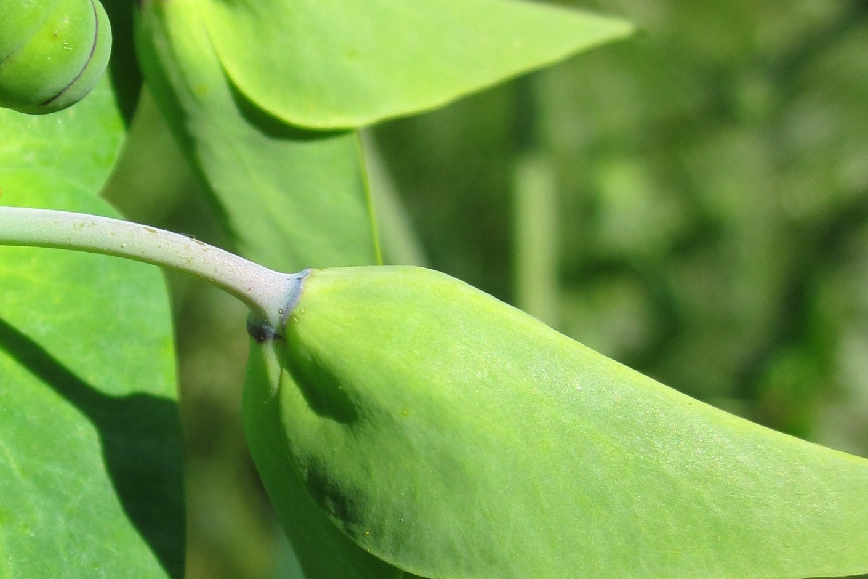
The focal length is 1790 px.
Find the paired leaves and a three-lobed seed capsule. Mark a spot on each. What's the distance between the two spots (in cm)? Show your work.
Paired leaves: pixel (319, 70), depth ≈ 12.5 cm
Three-lobed seed capsule: pixel (20, 24), depth ≈ 10.8 cm
Difference in the image plane ≈ 1.9 cm
Depth difference = 12.5 − 10.8 = 1.7 cm
Distance = √(difference in the image plane² + depth difference²) = √(1.9² + 1.7²) = 2.5 cm
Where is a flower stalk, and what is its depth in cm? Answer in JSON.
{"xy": [87, 238], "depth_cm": 10.8}
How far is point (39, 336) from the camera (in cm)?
12.5
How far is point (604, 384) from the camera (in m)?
0.104
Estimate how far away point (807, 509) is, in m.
0.100
